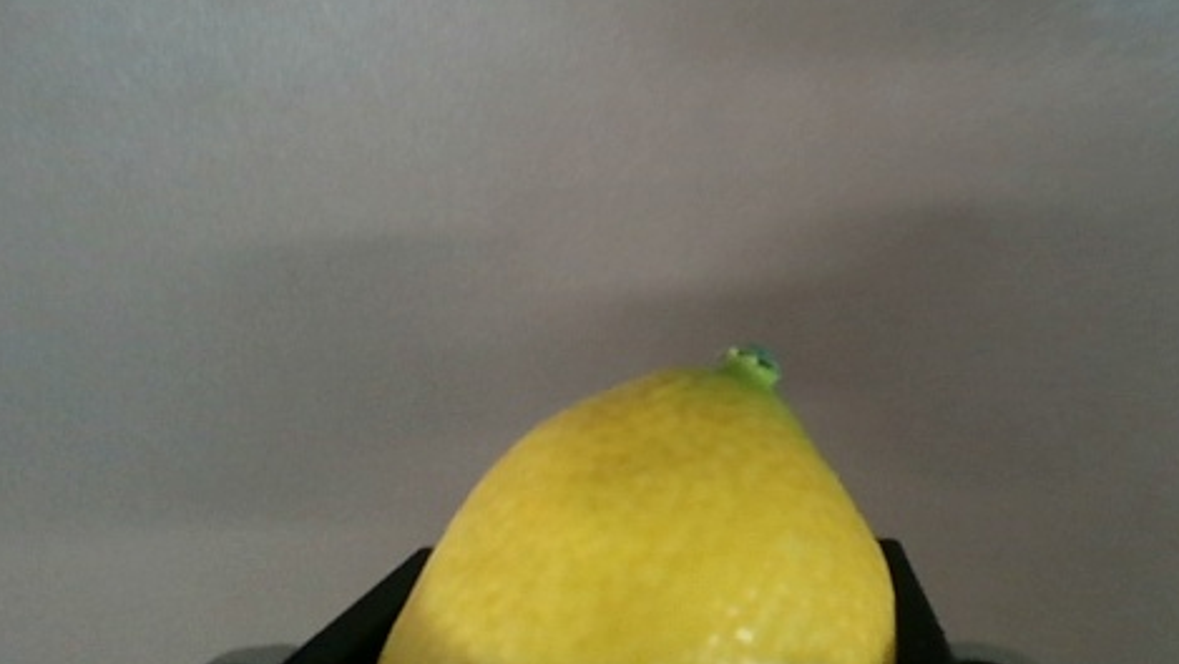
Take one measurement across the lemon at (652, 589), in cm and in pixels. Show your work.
Actual size ~ 5.9 cm
Endpoints: (413, 589), (891, 589)
Size in pixels = 891 - 413 = 478 px
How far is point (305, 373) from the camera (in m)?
0.260
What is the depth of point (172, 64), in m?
0.241
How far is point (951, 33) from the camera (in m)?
0.244
